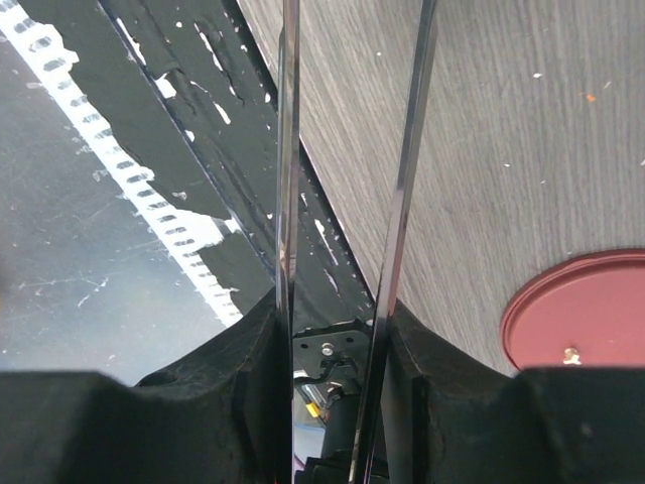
(1) Compute the norm of the vector from the spot at <553, 320> to the spot at <319, 41>. Report lengths in millimetres.
Solution: 231 millimeters
(2) If you measured straight from the spot at <560, 118> to the spot at <165, 334> with a ruler, what would you get? Report lengths in millimetres.
Solution: 349 millimeters
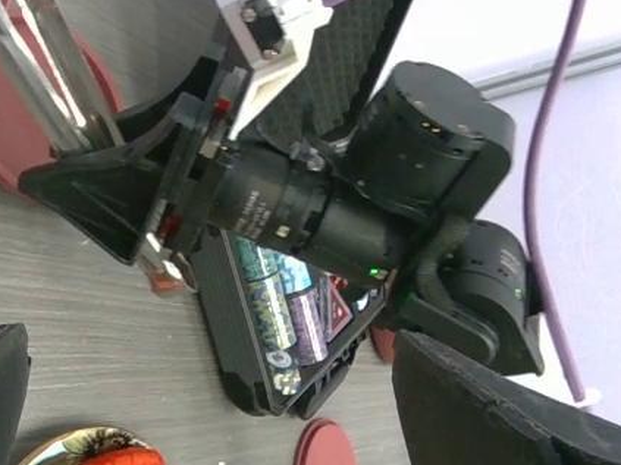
(3) Compute the norm of the vector from the spot at <218, 289> to the spot at <620, 219>. Report lengths in millimetres.
Solution: 661 millimeters
(4) If you measured straight from the spot at <179, 254> to the spot at <43, 455> with a ruler, what would you get? Report lengths in millimetres.
Solution: 158 millimeters
